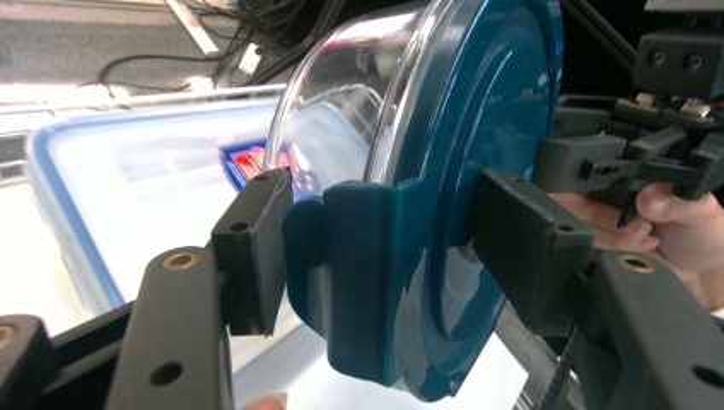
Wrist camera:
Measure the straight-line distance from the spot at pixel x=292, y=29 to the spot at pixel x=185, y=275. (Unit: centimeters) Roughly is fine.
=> 234 centimetres
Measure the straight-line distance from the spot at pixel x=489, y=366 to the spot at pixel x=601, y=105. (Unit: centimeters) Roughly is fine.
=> 47 centimetres
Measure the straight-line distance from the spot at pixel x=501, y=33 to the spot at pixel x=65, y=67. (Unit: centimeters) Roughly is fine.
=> 183 centimetres
